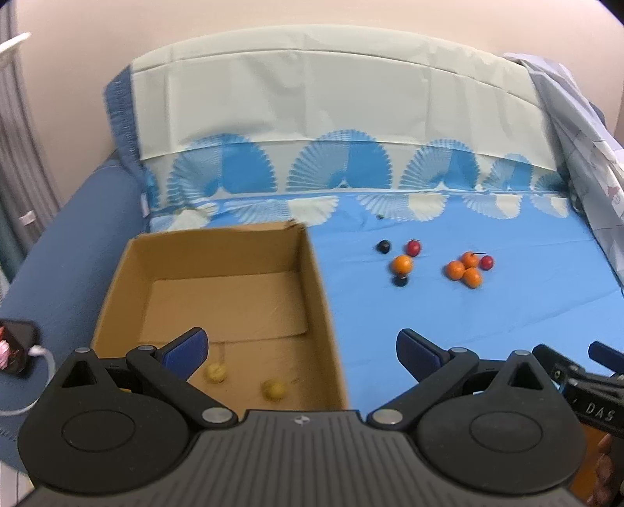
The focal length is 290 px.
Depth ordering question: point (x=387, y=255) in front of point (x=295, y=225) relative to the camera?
nope
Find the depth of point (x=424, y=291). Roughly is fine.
493 mm
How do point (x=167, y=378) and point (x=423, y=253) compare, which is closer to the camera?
point (x=167, y=378)
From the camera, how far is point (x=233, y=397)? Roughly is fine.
333 mm
